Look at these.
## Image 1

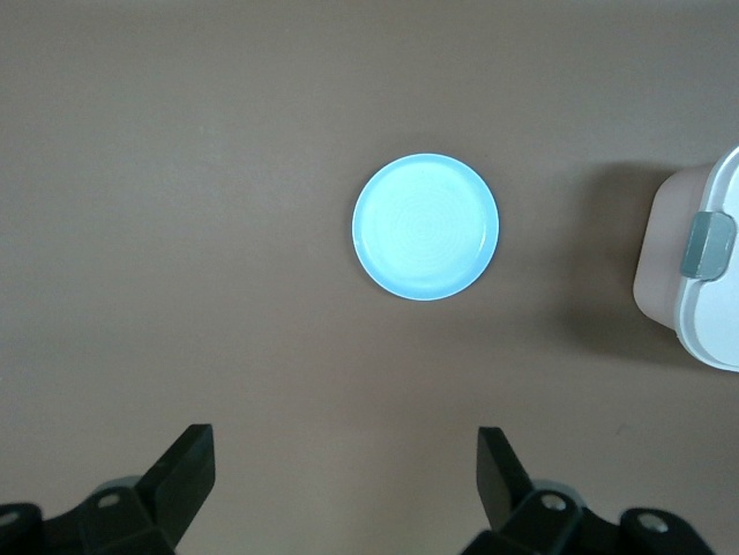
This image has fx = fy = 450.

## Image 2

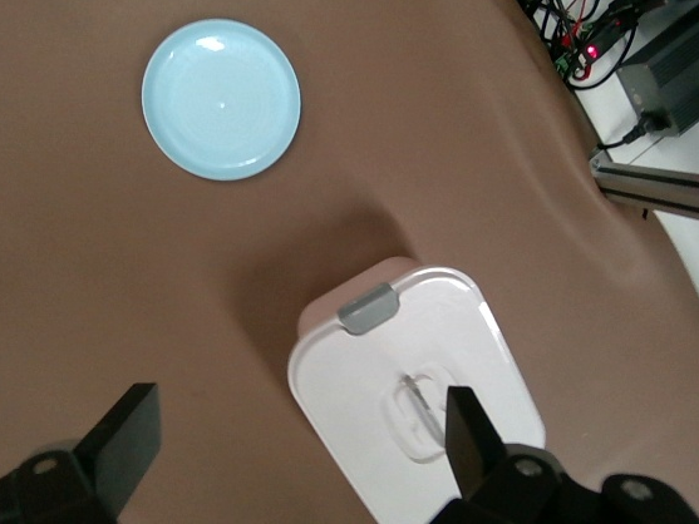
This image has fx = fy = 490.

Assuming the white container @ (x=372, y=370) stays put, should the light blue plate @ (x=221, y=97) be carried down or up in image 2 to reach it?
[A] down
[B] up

A

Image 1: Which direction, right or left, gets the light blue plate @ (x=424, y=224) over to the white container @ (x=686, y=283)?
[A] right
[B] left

A

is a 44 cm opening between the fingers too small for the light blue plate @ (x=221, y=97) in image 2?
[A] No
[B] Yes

A

